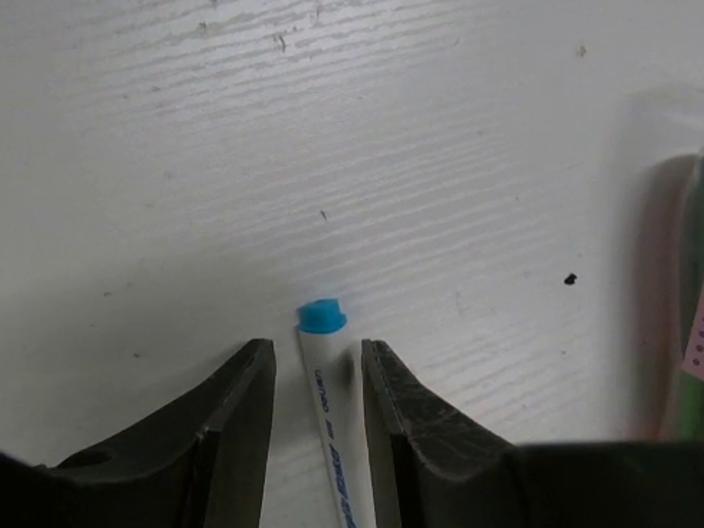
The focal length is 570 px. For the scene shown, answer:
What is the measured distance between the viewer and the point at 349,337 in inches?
6.11

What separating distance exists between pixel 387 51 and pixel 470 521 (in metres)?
0.127

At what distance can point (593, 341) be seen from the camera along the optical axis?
0.578 feet

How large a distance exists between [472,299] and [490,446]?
0.293 feet

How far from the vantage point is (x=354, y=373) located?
6.16 inches

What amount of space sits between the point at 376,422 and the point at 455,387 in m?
0.062

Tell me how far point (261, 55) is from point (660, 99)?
11.7 centimetres

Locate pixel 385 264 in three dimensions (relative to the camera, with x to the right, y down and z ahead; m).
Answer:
(0.009, 0.000, 0.155)

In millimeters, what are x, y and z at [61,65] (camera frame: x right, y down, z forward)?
(-67, -46, 129)

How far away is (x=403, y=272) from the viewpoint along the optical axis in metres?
0.157

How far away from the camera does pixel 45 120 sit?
0.130 m

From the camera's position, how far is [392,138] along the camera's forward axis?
0.151 metres

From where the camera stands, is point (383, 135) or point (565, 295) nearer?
point (383, 135)

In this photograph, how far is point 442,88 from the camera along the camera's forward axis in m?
0.153

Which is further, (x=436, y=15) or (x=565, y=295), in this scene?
(x=565, y=295)

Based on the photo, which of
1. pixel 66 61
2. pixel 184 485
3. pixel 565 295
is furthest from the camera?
pixel 565 295

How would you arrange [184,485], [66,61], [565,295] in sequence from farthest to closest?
1. [565,295]
2. [66,61]
3. [184,485]

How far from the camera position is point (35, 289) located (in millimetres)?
134

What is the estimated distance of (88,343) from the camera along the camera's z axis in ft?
0.455

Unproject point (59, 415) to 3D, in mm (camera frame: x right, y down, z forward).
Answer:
(-74, 38, 139)

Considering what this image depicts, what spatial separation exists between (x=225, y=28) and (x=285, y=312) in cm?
7.2

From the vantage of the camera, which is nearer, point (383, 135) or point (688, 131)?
point (383, 135)
